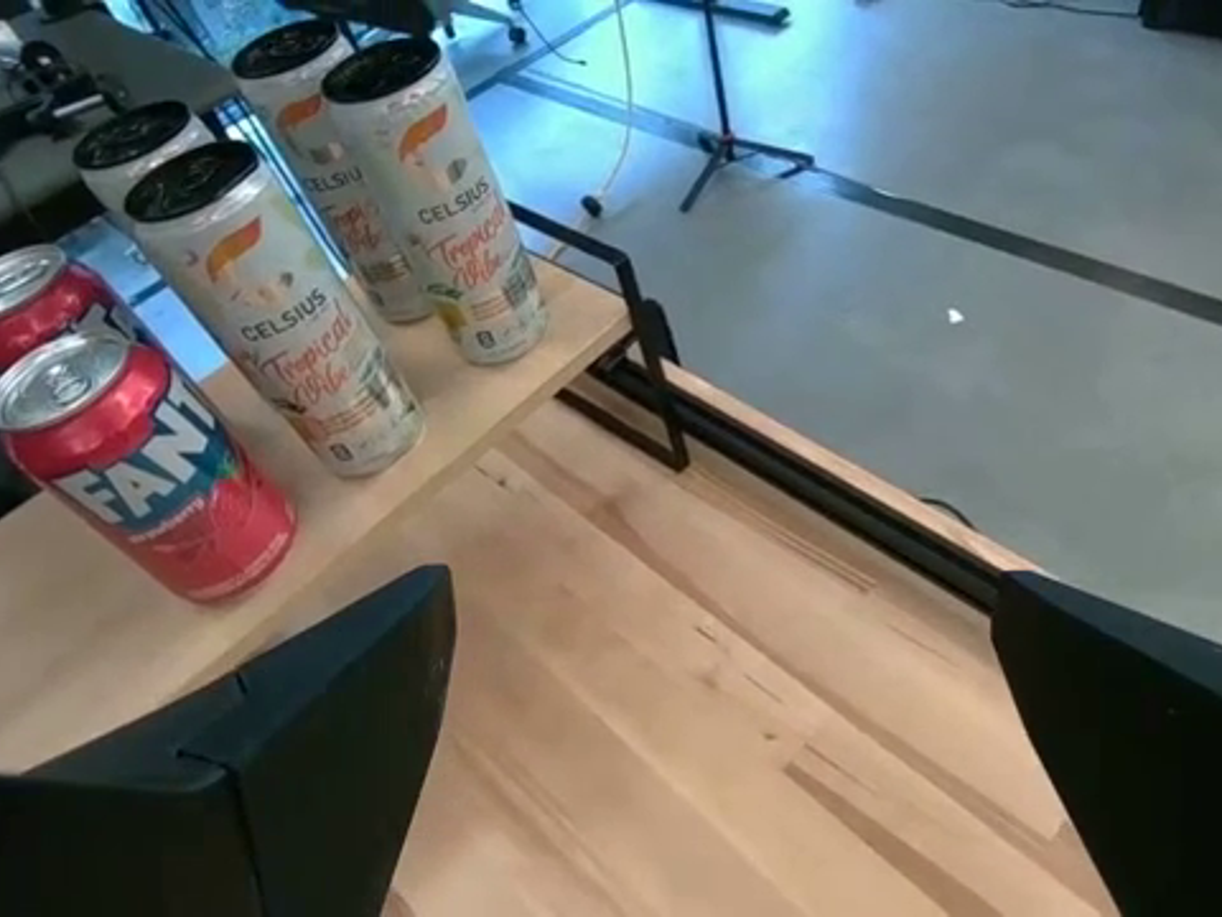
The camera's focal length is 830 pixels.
Quick one: is the white can near (225, 238) under 100 mm wide? True or false?
true
Before I go further, how long is the white can near (225, 238), in millimeters?
~159 mm
Give me the direct distance from the white can near (225, 238) to the red can near (31, 296). In millimeters, please.
~123 mm
Which is closest to the camera between the red can near (31, 296) and the white can near (225, 238)?
the white can
